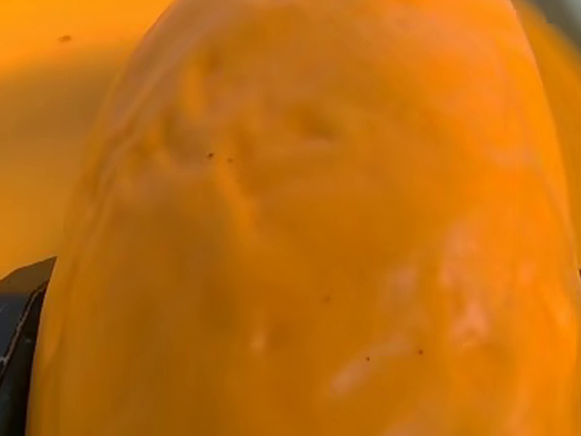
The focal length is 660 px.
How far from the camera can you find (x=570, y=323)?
0.221ft

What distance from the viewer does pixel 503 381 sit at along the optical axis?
0.06 meters

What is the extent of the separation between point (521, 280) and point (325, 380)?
2.1 centimetres

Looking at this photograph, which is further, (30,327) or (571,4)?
(571,4)

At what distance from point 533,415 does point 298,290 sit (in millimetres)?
24

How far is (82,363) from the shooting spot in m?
0.06

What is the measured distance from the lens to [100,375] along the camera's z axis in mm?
58

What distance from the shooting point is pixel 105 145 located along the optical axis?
7.0 cm

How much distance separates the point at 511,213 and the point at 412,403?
0.02 meters

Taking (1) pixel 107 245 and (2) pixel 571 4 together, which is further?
(2) pixel 571 4

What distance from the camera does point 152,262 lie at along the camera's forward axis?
59mm

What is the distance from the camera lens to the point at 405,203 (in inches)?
2.33

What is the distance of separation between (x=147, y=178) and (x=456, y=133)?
0.097 feet

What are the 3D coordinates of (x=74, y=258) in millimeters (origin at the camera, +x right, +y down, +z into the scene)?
(-22, 4, 66)

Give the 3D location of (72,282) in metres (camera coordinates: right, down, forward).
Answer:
(-0.022, 0.007, 0.065)

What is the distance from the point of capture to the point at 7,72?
0.15 meters

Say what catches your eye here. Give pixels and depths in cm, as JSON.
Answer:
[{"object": "mango", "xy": [315, 293], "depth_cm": 5.7}]
